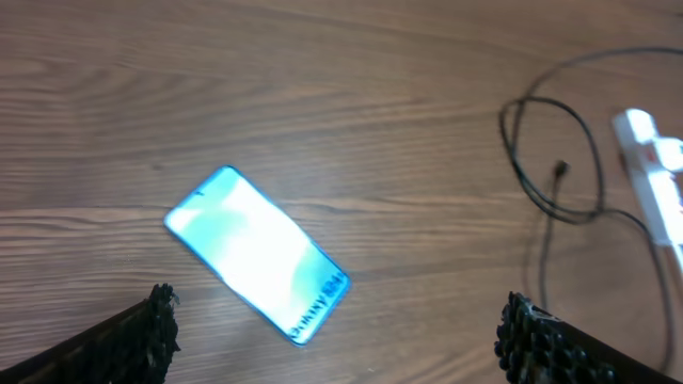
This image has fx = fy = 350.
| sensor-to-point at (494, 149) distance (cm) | 43.9 |
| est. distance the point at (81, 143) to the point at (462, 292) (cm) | 38.3 |
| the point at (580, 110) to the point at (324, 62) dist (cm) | 40.9 |
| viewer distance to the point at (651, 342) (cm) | 45.8 |
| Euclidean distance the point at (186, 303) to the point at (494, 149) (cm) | 38.6 |
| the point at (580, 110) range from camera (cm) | 52.5 |
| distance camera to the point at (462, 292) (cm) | 37.2 |
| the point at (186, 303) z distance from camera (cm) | 27.8 |
